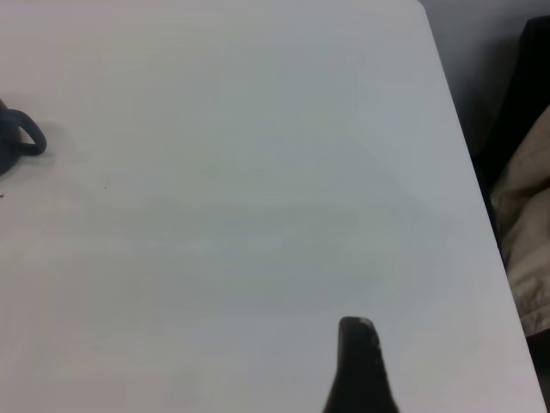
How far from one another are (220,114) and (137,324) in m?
0.266

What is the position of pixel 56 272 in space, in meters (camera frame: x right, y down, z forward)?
(-0.205, 0.059, 0.506)

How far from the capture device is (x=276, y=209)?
1.810ft

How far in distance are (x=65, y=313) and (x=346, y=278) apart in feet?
0.870

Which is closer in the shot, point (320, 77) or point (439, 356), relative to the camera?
point (439, 356)

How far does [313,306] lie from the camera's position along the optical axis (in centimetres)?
49.4

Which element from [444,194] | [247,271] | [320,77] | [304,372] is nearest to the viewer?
[304,372]

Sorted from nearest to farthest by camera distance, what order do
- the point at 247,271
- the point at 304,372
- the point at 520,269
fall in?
the point at 304,372 → the point at 247,271 → the point at 520,269

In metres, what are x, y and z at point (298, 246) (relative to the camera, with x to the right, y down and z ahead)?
(0.029, 0.036, 0.528)

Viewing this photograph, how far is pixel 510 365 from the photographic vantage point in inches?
18.54

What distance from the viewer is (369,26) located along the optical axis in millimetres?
713

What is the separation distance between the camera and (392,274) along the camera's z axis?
0.515m

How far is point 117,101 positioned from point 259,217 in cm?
23.2

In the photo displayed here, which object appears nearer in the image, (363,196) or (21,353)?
(21,353)

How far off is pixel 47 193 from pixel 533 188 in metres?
0.722

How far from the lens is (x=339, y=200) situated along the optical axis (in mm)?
560

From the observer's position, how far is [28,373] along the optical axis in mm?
454

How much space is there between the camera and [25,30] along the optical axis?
681mm

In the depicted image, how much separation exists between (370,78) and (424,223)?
21.4 centimetres

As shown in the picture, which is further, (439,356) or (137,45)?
(137,45)

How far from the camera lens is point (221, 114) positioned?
2.037 feet

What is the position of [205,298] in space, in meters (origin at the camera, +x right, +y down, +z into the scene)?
(-0.061, 0.083, 0.496)
